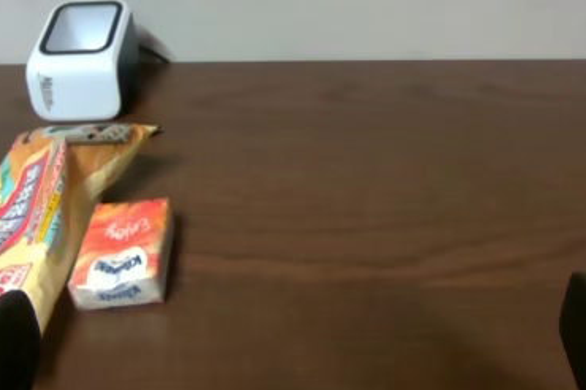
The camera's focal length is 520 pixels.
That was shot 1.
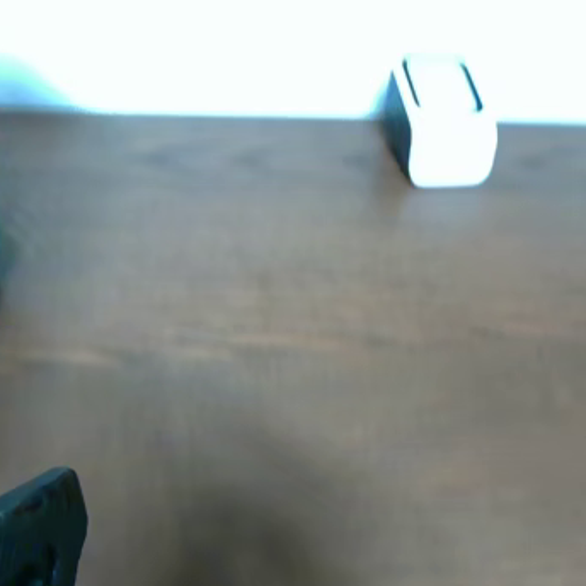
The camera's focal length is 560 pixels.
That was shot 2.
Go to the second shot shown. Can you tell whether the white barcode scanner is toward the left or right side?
right

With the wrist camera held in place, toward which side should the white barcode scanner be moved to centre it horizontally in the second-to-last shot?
right

